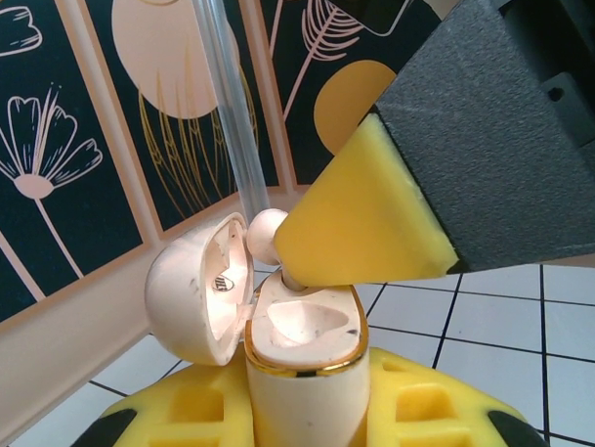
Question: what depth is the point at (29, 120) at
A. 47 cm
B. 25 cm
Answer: A

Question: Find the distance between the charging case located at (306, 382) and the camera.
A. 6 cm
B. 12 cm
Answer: A

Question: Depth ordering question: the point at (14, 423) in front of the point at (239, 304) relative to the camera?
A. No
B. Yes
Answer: A

